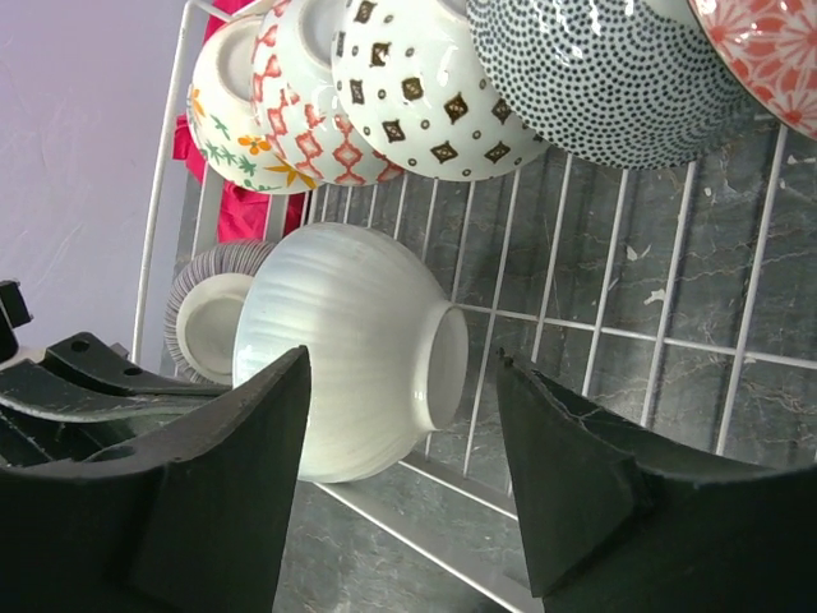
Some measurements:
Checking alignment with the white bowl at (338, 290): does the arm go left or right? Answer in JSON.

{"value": "left"}

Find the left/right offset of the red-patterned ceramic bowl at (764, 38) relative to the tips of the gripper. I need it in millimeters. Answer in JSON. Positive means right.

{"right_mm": 81}

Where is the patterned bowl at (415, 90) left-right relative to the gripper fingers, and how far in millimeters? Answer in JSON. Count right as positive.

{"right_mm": 5}

